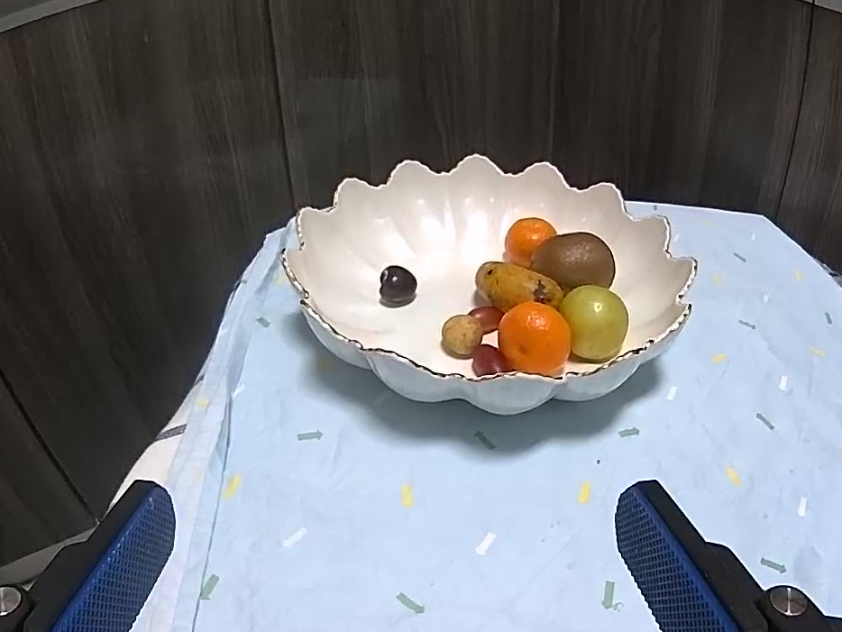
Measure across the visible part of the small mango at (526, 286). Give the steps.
Physical span ≈ 5.8 cm
Endpoints: (475, 286), (559, 286)
Span in the image = 559 - 475 = 84 px
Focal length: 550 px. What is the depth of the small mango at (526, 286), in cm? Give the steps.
Distance = focal length × physical span / span in the image = 550 × 5.8 / 84 = 38.0 cm
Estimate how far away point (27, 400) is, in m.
0.547
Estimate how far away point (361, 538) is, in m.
0.265
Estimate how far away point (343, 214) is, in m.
0.435
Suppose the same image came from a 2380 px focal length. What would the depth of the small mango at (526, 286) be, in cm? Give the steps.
Distance = focal length × physical span / span in the image = 2380 × 5.8 / 84 = 164.3 cm
